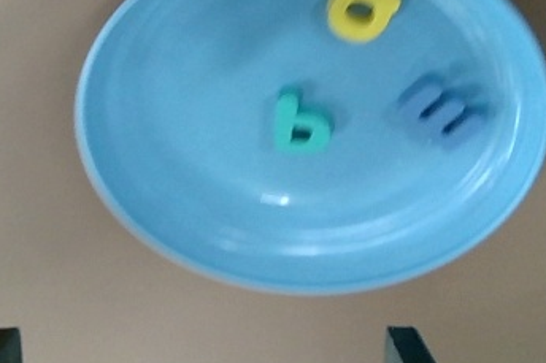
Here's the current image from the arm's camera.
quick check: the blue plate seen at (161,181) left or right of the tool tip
Left.

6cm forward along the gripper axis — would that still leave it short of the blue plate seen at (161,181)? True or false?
True.

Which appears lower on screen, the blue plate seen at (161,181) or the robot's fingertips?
The robot's fingertips.

